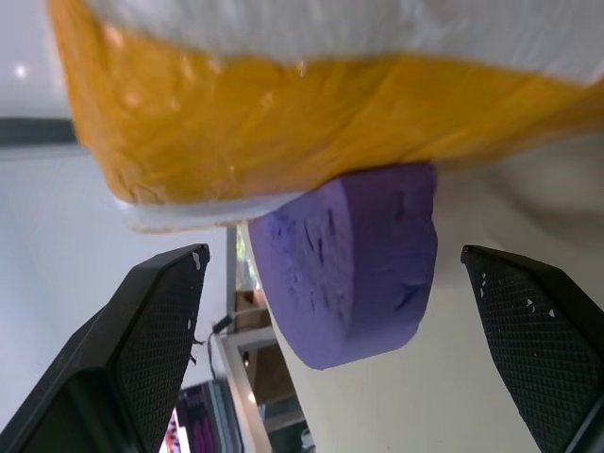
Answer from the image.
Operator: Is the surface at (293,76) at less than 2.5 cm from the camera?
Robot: no
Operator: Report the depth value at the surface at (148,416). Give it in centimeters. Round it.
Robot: 7 cm
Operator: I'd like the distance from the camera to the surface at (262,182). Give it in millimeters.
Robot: 74 mm
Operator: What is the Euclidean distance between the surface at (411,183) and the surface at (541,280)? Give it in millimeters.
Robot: 32 mm
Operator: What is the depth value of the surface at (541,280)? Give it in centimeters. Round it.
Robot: 7 cm
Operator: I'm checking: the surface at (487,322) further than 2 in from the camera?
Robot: yes
